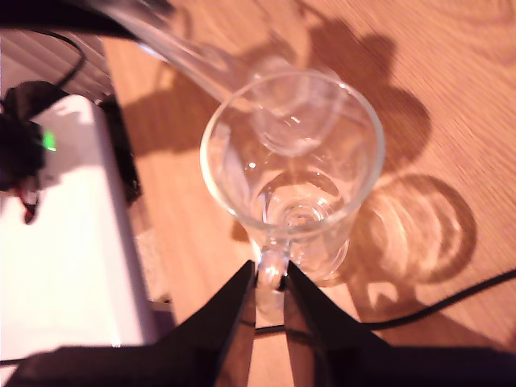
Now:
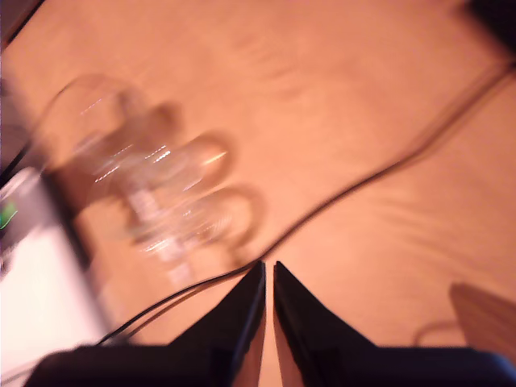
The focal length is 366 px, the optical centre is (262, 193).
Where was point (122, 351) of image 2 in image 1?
on the gripper
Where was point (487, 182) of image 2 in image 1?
out of view
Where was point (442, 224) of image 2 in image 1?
out of view
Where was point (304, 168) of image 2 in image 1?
out of view
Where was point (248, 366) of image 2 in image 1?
on the gripper
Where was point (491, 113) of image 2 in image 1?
out of view
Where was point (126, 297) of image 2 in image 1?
[188, 304]
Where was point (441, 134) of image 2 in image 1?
out of view
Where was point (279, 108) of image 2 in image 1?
[496, 75]
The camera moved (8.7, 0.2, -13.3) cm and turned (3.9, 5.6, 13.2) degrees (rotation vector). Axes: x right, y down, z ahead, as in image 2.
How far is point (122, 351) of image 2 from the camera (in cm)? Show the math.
Match in image 1: it moves with the camera, so can't triangulate
Depth ~ 5.7 cm
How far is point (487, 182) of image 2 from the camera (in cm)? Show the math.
Match in image 1: out of view, so can't triangulate
Depth ~ 30.0 cm
